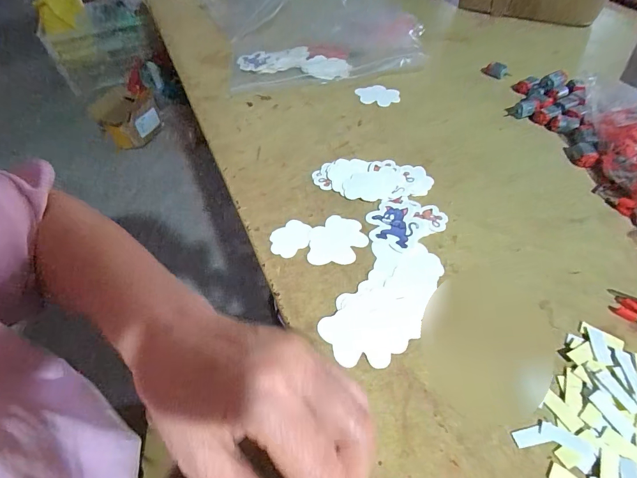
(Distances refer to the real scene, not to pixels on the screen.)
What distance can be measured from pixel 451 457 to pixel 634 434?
0.380ft

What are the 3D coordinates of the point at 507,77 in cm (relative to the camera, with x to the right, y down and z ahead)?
(27.5, -23.4, 51.7)

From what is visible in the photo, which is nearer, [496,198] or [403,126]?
[496,198]

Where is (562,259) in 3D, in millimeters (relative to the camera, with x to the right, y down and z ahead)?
(218, 19, 318)

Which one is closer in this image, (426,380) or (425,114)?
(426,380)

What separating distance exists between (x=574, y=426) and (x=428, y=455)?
98mm

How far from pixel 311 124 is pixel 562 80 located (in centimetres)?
33.7

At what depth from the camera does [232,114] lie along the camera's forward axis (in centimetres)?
50.2

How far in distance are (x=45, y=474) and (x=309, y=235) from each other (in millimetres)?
251

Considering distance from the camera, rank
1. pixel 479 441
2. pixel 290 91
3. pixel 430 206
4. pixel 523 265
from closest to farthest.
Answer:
pixel 479 441, pixel 523 265, pixel 430 206, pixel 290 91

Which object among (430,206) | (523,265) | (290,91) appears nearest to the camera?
(523,265)

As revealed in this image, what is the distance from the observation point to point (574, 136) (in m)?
0.42

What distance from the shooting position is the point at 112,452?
0.28m

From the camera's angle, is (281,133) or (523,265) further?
(281,133)

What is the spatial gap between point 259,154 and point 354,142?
0.12 m

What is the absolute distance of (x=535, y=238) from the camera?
33.5 cm

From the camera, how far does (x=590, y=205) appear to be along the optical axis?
14.11 inches

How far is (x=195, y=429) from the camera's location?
0.525ft

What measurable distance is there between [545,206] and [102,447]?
17.63 inches

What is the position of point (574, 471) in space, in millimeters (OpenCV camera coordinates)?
(157, 142, 218)

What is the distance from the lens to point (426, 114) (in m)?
0.48

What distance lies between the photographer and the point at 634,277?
30.1cm

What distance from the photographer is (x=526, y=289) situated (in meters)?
0.30
